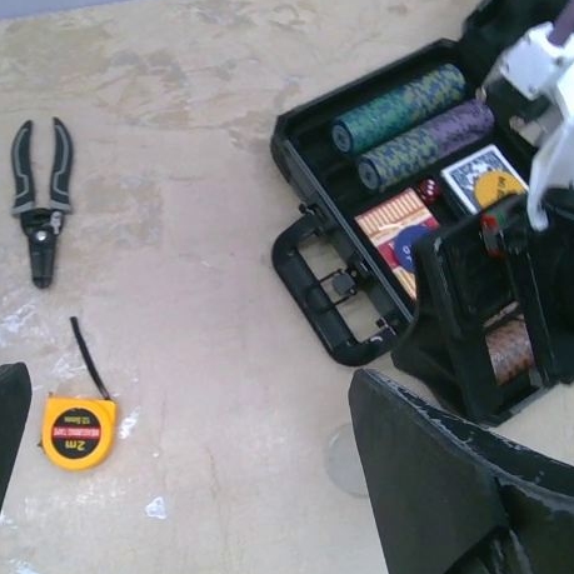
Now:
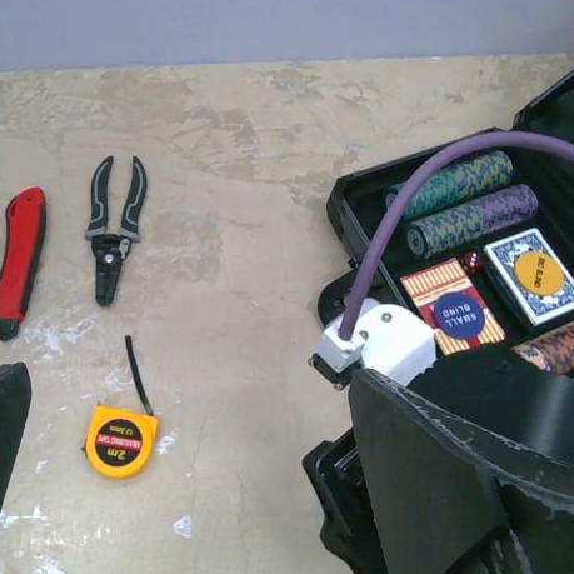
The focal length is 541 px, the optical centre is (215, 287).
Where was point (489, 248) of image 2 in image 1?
[446, 172]
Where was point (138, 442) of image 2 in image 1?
[96, 429]
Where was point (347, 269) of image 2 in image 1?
[298, 215]
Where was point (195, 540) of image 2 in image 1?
[171, 520]
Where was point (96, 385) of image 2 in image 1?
[46, 375]
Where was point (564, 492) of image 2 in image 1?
on the gripper
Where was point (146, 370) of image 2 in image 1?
[98, 351]
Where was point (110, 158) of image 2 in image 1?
[29, 122]
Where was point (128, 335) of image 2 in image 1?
[73, 316]
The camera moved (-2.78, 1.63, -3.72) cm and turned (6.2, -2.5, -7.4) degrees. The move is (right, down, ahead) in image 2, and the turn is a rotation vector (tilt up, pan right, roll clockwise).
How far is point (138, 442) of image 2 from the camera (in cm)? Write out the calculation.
Same point in image 1: (96, 429)
Lens distortion: small
Corrected for the turn = (96, 429) rotated by (-6.2, 2.5, 7.4) degrees = (95, 476)
Shift in x = 95 - 138 = -43 px
Pixels from centre = 95 - 215 = -120 px
Depth = (focal length · move right - pixels from centre · move ahead) / shift = (541 · (-2.78) - (-120) · (-3.72)) / (-43) = (-1503.98 - 446.4) / (-43) = -1950.38 / (-43) = 45.4 cm
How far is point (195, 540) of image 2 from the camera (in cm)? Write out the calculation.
Same point in image 1: (171, 520)
Lens distortion: small
Corrected for the turn = (171, 520) rotated by (-6.2, 2.5, 7.4) degrees = (158, 585)
Shift in y = 585 - 540 = 45 px
Pixels from centre = 585 - 287 = 298 px
Depth = (focal length · move down - pixels from centre · move ahead) / shift = (541 · 1.63 - 298 · (-3.72)) / 45 = (881.83 - (-1108.56)) / 45 = 1990.39 / 45 = 44.2 cm
